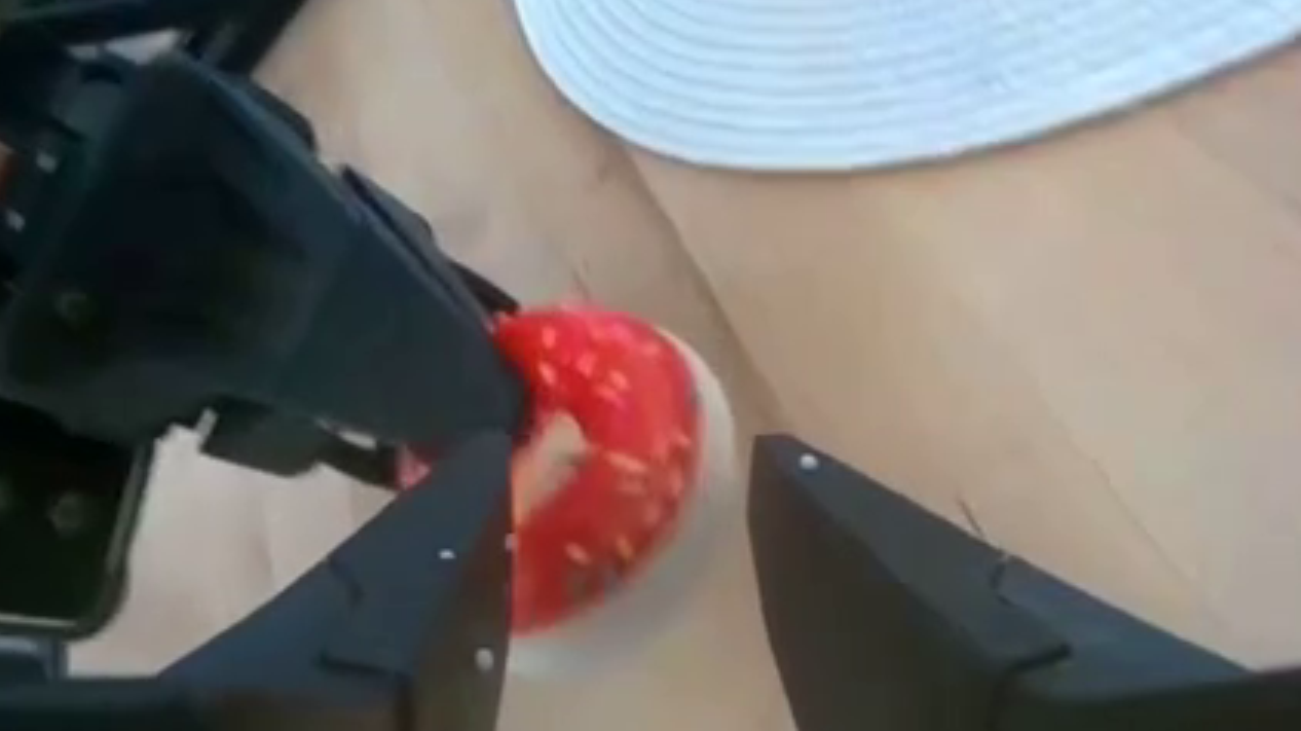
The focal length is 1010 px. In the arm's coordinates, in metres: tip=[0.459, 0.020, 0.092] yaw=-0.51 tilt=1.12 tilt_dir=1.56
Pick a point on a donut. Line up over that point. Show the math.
Donut: at (605, 479)
Where the gripper would land: (1022, 636)
Offset right in the picture ≈ -0.015 m
Offset up in the picture ≈ 0.006 m
Picture right, in the arm's axes = (cos(yaw), sin(yaw)) = (cos(-0.51), sin(-0.51)) = (0.873, -0.488)
Picture up, in the arm's axes = (-sin(yaw), cos(yaw)) = (0.488, 0.873)
Move = offset right · picture right + offset up · picture up = -0.015 · (0.873, -0.488) + 0.006 · (0.488, 0.873) = (-0.010, 0.013) m
Goal = tip + move = (0.459, 0.020) + (-0.010, 0.013) = (0.449, 0.033) m
Distance to move = √((-0.010)² + 0.013²) = 0.016 m
Lined up before moving (within 0.02 m)? 0.016 < 0.02, so yes
